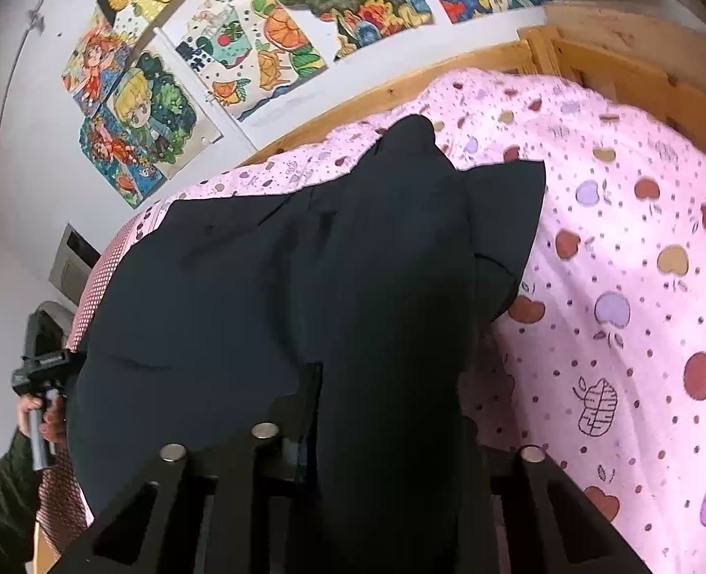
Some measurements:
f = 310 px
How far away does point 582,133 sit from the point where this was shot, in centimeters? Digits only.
15.9
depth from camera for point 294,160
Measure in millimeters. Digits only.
434
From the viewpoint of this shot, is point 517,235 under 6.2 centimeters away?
No.
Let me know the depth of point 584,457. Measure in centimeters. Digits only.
7.5
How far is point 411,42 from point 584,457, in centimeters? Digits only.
66.9
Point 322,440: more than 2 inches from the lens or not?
Yes.
